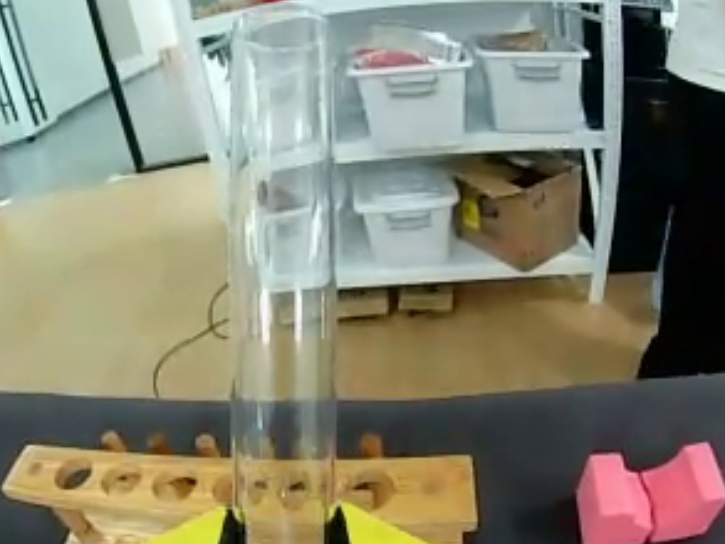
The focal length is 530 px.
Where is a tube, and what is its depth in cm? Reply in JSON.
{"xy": [285, 270], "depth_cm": 10.9}
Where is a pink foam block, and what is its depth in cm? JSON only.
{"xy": [686, 488], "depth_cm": 22.0}
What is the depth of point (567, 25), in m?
1.402
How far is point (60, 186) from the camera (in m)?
3.614
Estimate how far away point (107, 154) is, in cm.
351.9
